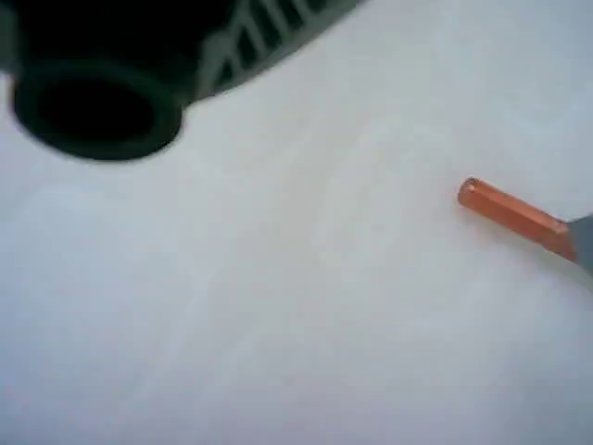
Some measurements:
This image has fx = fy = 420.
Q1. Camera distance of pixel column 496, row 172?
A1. I'd estimate 25.3 centimeters.

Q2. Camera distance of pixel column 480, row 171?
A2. I'd estimate 25.4 centimeters.

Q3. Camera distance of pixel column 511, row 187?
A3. I'd estimate 25.3 centimeters.

